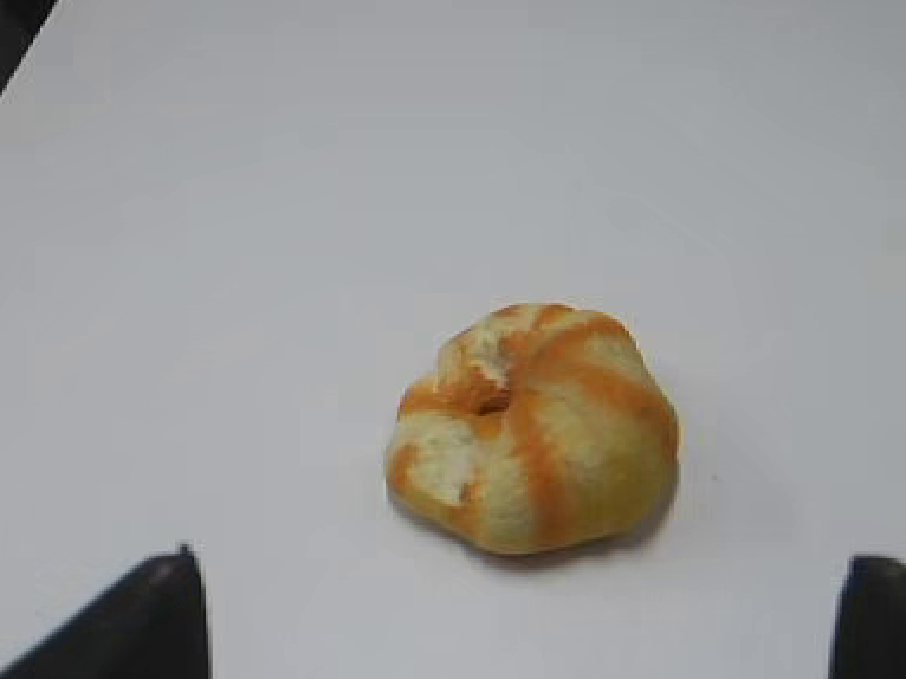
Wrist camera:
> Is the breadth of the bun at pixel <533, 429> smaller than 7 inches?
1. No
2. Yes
2. Yes
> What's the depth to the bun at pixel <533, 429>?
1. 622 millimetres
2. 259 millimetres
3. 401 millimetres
3. 401 millimetres
